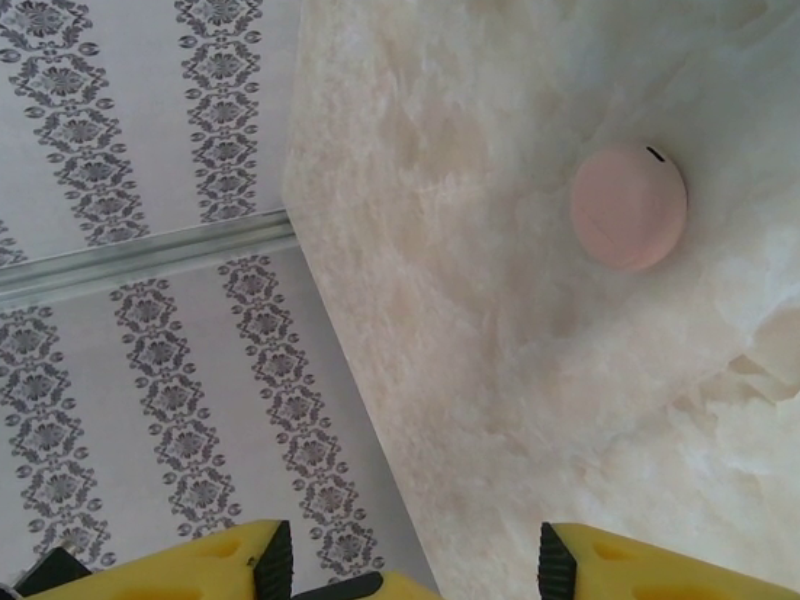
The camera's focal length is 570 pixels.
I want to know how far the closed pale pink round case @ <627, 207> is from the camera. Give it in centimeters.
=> 20.9
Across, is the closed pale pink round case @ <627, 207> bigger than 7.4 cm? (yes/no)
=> No.
